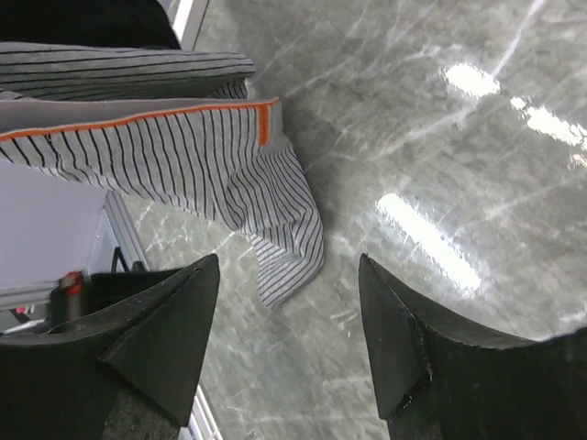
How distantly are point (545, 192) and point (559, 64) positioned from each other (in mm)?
71

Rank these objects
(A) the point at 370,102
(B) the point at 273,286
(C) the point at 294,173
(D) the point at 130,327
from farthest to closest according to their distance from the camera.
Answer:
(B) the point at 273,286 → (C) the point at 294,173 → (A) the point at 370,102 → (D) the point at 130,327

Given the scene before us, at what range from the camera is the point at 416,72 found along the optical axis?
0.843 ft

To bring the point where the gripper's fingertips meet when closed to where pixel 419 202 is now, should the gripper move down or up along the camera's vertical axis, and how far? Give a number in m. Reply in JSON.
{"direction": "up", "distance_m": 0.030}

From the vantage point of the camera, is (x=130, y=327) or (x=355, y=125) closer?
(x=130, y=327)

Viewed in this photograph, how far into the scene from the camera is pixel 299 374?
34.7cm

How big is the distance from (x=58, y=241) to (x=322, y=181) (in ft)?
2.19

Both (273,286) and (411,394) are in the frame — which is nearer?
(411,394)

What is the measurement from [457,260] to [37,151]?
25.1 cm

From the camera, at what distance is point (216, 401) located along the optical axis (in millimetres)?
454

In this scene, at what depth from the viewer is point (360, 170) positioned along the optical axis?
0.960ft

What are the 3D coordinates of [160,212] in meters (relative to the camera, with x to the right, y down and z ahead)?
(-0.215, -0.009, 0.556)

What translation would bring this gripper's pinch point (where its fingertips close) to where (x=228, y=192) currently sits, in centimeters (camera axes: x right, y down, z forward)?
(-4.8, -3.8, 11.9)

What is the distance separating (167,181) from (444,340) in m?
0.20

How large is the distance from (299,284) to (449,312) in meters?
0.26

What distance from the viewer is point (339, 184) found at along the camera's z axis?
0.31m

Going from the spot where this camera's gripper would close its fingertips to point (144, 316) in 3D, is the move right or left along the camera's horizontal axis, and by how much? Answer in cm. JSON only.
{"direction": "left", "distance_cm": 3.1}

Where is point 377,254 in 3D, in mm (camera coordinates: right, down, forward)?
(60, 28, 283)

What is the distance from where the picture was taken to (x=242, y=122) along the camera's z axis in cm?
24.6

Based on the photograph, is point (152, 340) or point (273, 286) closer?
point (152, 340)

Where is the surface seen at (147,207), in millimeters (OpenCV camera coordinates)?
(-253, -17, 593)

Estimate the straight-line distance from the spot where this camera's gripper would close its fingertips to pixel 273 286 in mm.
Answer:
210

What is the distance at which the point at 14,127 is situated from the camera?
167 millimetres

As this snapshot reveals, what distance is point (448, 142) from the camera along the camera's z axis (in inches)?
9.54

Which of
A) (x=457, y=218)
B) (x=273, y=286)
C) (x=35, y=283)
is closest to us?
(x=457, y=218)

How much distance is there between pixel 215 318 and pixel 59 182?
43.4 centimetres

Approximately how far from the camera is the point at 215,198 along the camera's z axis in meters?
0.26
